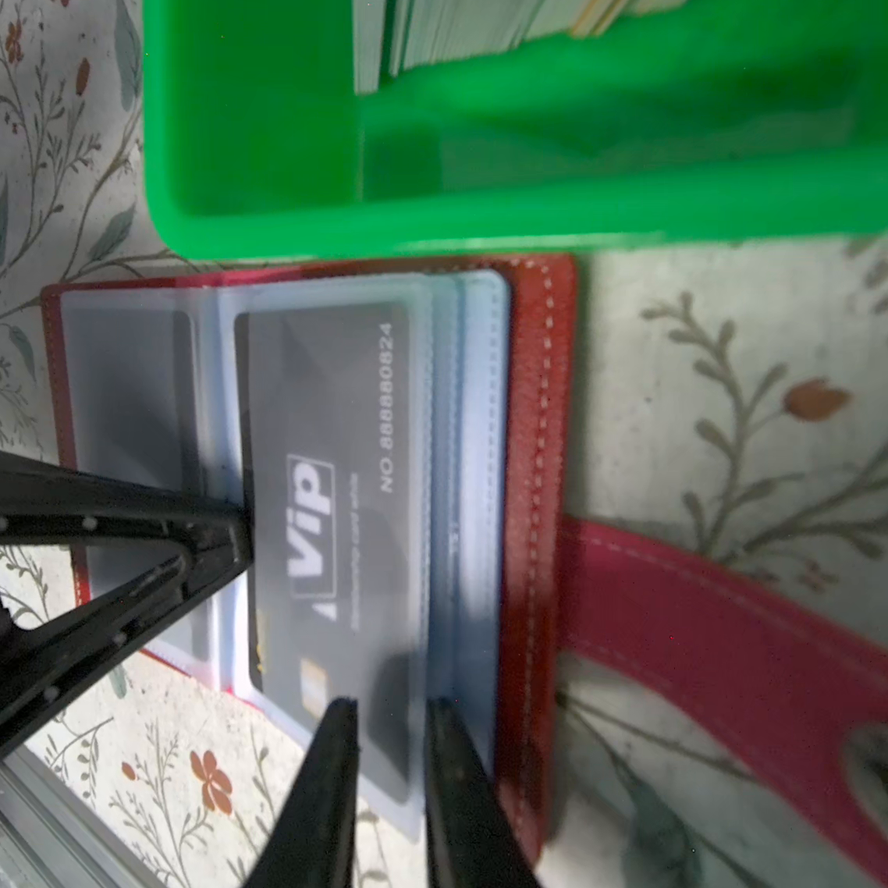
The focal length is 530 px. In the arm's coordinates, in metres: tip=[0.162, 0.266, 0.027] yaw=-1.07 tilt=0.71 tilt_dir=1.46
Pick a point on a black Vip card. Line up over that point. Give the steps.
Black Vip card: at (321, 363)
Going straight down, the gripper lands at: (399, 716)
Error right in the image ≈ -0.017 m
Error up in the image ≈ 0.061 m
Image right, in the arm's axes = (cos(yaw), sin(yaw)) = (cos(-1.07), sin(-1.07)) = (0.480, -0.877)
Image up, in the arm's axes = (-sin(yaw), cos(yaw)) = (0.877, 0.480)
Move = error right × image right + error up × image up = -0.017 × (0.480, -0.877) + 0.061 × (0.877, 0.480) = (0.045, 0.044) m
Goal = tip + move = (0.162, 0.266) + (0.045, 0.044) = (0.207, 0.310) m
Distance to move = √(0.045² + 0.044²) = 0.063 m
Already lined up (within 0.02 m)? 0.063 ≥ 0.02, so no
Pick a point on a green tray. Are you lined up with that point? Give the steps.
Green tray: at (821, 99)
Going straight down, the gripper lands at: (399, 716)
Error right in the image ≈ 0.057 m
Error up in the image ≈ 0.091 m
Image right, in the arm's axes = (cos(yaw), sin(yaw)) = (cos(-1.07), sin(-1.07)) = (0.480, -0.877)
Image up, in the arm's axes = (-sin(yaw), cos(yaw)) = (0.877, 0.480)
Move = error right × image right + error up × image up = 0.057 × (0.480, -0.877) + 0.091 × (0.877, 0.480) = (0.107, -0.006) m
Goal = tip + move = (0.162, 0.266) + (0.107, -0.006) = (0.269, 0.260) m
Distance to move = √(0.107² + (-0.006)²) = 0.107 m
Lined up (within 0.02 m)? 0.107 ≥ 0.02, so no
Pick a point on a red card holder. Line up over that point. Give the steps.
Red card holder: at (540, 275)
Going straight down, the gripper lands at: (399, 716)
Error right in the image ≈ 0.023 m
Error up in the image ≈ 0.074 m
Image right, in the arm's axes = (cos(yaw), sin(yaw)) = (cos(-1.07), sin(-1.07)) = (0.480, -0.877)
Image up, in the arm's axes = (-sin(yaw), cos(yaw)) = (0.877, 0.480)
Move = error right × image right + error up × image up = 0.023 × (0.480, -0.877) + 0.074 × (0.877, 0.480) = (0.076, 0.015) m
Goal = tip + move = (0.162, 0.266) + (0.076, 0.015) = (0.238, 0.281) m
Distance to move = √(0.076² + 0.015²) = 0.077 m
Already lined up (within 0.02 m)? 0.077 ≥ 0.02, so no
